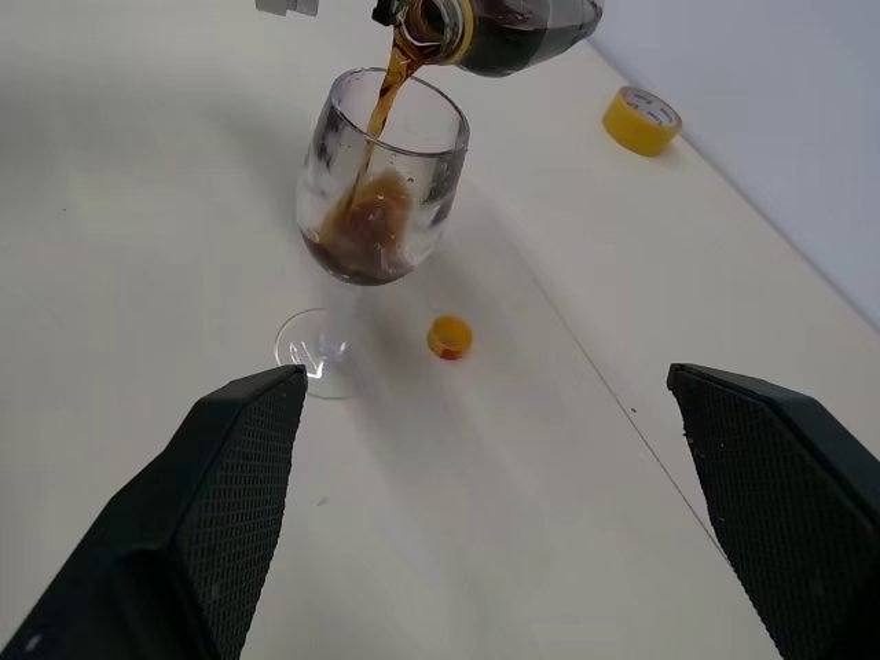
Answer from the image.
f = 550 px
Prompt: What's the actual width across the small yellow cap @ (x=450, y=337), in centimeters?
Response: About 3.2 cm.

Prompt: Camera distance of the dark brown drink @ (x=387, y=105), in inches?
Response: I'd estimate 9.4 in.

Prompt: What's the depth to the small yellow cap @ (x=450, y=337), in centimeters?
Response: Maybe 37.1 cm.

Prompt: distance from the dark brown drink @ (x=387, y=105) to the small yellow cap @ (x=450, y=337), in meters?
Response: That's roughly 0.172 m.

